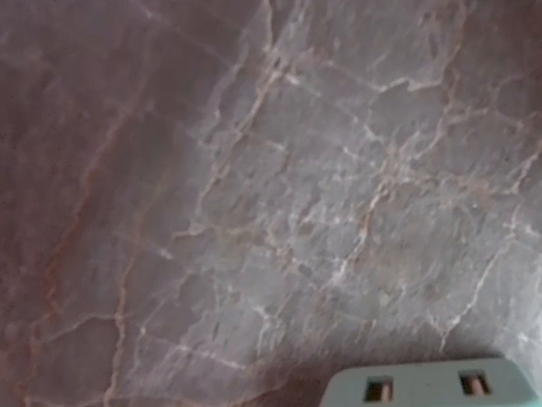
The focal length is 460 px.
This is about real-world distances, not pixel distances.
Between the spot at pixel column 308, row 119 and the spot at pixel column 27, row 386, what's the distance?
82 mm

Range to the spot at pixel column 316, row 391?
98 mm

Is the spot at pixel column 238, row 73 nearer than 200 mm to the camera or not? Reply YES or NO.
YES

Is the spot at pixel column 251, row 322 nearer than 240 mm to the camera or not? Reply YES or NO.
YES

